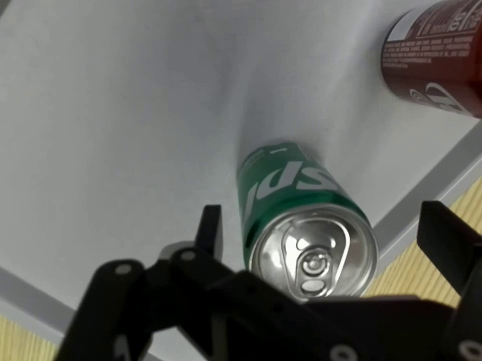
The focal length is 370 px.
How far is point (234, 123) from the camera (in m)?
0.234
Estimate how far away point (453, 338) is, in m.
0.071
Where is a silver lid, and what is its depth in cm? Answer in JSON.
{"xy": [314, 256], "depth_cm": 15.0}
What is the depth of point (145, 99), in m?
0.227
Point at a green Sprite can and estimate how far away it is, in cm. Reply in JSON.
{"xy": [307, 233], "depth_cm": 14.7}
